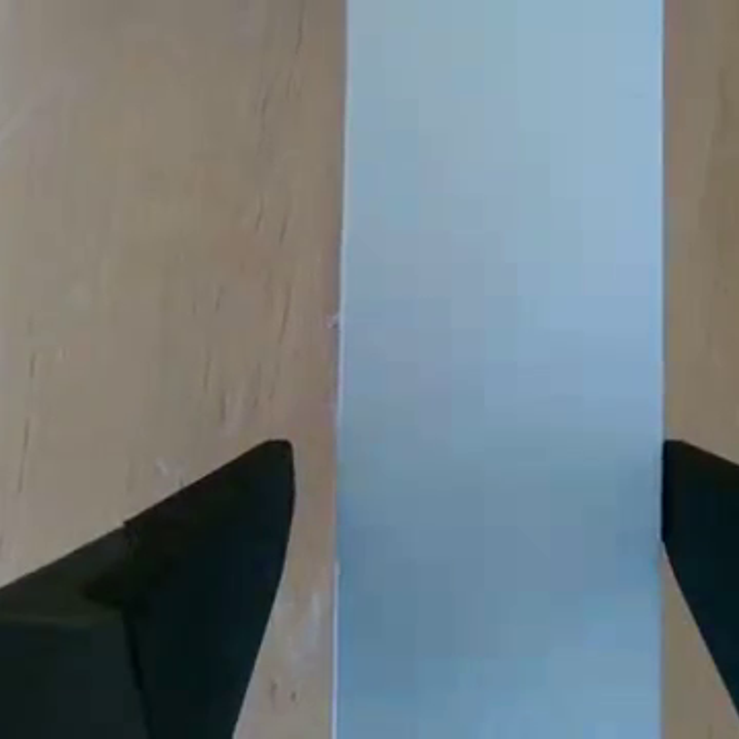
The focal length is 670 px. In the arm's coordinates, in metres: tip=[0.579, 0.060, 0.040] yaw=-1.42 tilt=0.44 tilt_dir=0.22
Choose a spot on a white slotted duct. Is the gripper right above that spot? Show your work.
White slotted duct: pixel (503, 370)
Spot straight below the gripper: (477, 485)
Error right in the image ≈ 0.004 m
Error up in the image ≈ 0.018 m
Image right, in the arm's axes = (cos(yaw), sin(yaw)) = (cos(-1.42), sin(-1.42)) = (0.150, -0.989)
Image up, in the arm's axes = (-sin(yaw), cos(yaw)) = (0.989, 0.150)
Move = error right × image right + error up × image up = 0.004 × (0.150, -0.989) + 0.018 × (0.989, 0.150) = (0.018, -0.001) m
New position = tip + move = (0.579, 0.060) + (0.018, -0.001) = (0.597, 0.059) m
Distance to move = √(0.018² + (-0.001)²) = 0.018 m
Lined up (within 0.02 m)? 0.018 < 0.02, so yes
